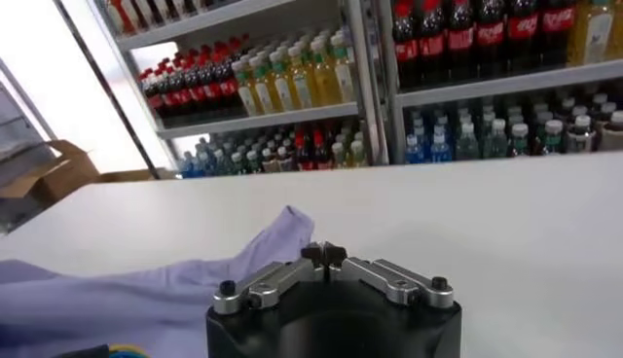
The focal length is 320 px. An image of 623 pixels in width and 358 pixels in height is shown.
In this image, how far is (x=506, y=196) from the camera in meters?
0.390

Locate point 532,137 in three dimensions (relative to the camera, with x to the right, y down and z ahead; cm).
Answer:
(64.9, -13.5, 95.3)

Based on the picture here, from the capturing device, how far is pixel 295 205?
1.615 feet

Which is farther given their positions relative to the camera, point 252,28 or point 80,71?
point 80,71

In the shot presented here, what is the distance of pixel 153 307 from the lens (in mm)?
351

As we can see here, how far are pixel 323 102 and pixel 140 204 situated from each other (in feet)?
2.113

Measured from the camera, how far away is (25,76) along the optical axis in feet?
7.582

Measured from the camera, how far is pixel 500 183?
41.2 centimetres

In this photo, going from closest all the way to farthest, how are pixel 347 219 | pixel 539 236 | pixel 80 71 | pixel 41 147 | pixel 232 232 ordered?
pixel 539 236, pixel 347 219, pixel 232 232, pixel 80 71, pixel 41 147

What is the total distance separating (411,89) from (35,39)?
8.147 feet

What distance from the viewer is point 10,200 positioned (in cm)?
223.3

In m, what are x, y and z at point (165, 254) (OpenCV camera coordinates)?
(-0.222, 0.106, 0.478)

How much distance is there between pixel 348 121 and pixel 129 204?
833 millimetres

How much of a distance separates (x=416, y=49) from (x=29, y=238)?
101.2cm

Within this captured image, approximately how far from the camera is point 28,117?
2.542 m

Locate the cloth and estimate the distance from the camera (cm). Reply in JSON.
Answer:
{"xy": [196, 291], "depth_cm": 36.1}

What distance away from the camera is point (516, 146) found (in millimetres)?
925

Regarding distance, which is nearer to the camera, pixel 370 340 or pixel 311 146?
pixel 370 340
